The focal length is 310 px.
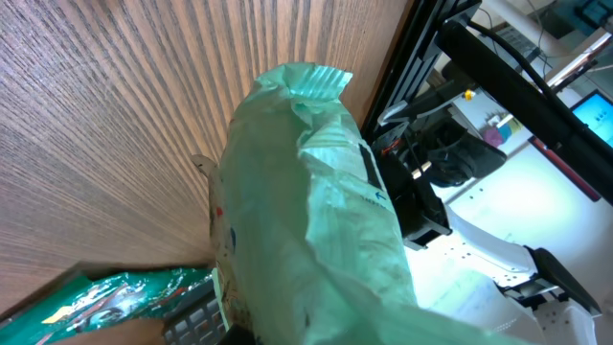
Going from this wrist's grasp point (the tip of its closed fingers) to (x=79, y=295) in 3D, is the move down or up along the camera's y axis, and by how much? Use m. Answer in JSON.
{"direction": "down", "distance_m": 0.079}

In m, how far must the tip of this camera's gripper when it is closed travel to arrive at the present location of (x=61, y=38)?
0.13

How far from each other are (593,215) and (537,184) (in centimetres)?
47.2

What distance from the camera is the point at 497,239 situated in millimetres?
484

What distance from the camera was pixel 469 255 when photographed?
455mm

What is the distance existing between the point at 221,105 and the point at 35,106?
10.1cm

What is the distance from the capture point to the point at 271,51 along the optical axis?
0.20 metres

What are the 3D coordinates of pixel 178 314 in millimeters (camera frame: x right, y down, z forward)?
(-232, 266, 574)

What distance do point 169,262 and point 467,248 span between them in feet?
1.36

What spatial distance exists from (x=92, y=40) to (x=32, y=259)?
192 millimetres

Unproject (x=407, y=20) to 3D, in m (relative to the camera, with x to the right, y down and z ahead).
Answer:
(0.091, -0.131, 0.268)

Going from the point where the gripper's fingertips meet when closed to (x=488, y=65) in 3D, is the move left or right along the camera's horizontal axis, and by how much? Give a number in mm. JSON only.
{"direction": "right", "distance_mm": 158}

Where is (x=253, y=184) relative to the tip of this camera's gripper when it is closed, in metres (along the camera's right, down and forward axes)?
(-0.015, -0.031, 0.002)

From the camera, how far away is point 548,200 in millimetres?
2704

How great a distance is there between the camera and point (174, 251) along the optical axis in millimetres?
388

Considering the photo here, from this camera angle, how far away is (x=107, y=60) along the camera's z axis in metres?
0.14

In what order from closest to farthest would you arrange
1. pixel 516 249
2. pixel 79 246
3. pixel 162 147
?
pixel 162 147 → pixel 79 246 → pixel 516 249

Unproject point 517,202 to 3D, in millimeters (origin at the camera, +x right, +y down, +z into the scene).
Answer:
(1922, 279, 2763)

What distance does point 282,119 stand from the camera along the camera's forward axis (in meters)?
0.10

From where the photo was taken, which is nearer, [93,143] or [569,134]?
[93,143]

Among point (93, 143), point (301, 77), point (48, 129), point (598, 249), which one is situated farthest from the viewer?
point (598, 249)

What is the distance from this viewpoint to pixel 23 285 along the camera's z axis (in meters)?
0.25

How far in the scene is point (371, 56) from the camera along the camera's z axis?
0.28 m

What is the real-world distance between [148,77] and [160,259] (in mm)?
286

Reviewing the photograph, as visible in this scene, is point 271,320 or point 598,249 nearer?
point 271,320

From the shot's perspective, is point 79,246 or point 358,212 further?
point 79,246

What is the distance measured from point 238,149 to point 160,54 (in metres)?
0.09
